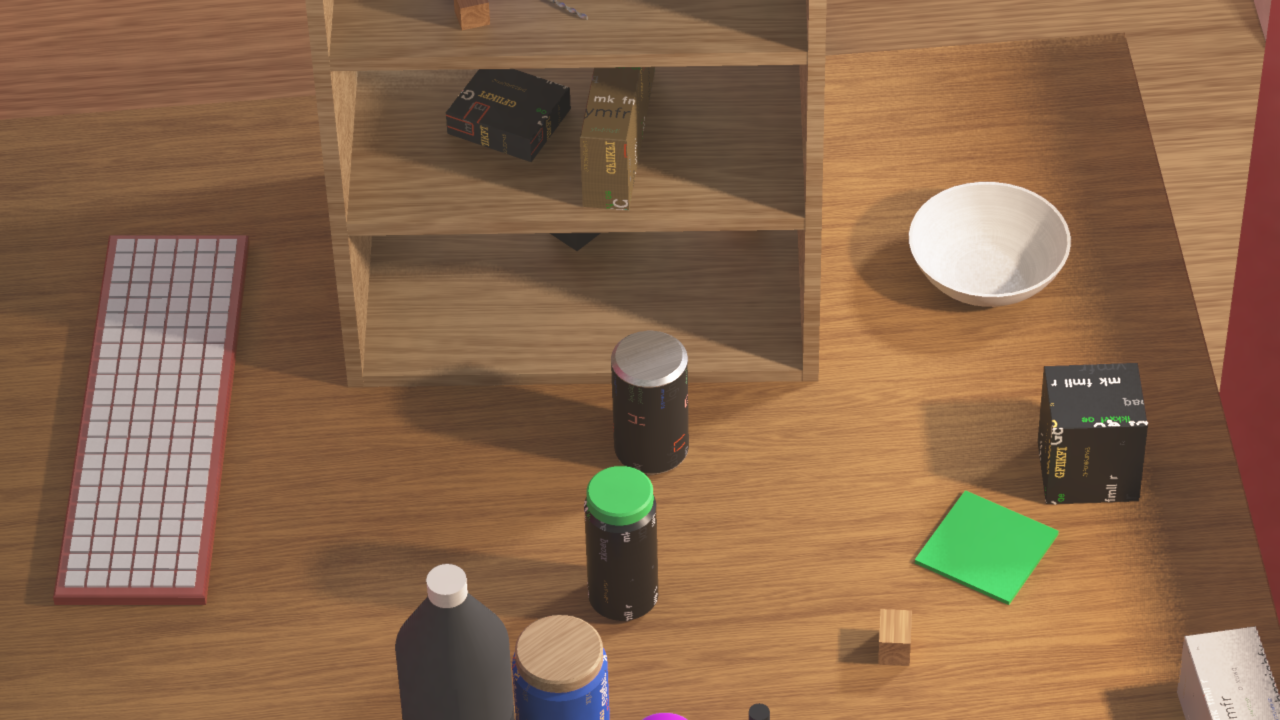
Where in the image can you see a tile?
[986, 547]

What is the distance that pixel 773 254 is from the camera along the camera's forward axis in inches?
141.20

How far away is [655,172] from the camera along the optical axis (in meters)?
3.387

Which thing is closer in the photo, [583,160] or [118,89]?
[583,160]

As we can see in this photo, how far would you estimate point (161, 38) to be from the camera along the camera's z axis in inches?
201.91

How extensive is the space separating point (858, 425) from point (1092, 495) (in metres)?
0.221

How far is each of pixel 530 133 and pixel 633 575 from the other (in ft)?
1.329

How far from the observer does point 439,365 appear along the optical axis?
3500 millimetres

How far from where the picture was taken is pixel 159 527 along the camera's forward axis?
11.079 ft

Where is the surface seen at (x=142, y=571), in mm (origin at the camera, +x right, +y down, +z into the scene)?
(-426, 181, 3340)

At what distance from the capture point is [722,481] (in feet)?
11.216

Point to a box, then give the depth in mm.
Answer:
(1092, 433), 3325 mm

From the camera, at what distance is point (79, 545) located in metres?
3.361

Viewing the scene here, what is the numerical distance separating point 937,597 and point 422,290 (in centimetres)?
57.7

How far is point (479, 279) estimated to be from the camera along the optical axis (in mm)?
3572

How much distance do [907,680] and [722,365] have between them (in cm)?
38.0

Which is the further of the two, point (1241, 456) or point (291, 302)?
point (1241, 456)

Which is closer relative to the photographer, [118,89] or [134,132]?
[134,132]

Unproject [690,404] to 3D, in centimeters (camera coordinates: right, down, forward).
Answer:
(4.5, 4.0, 348.1)
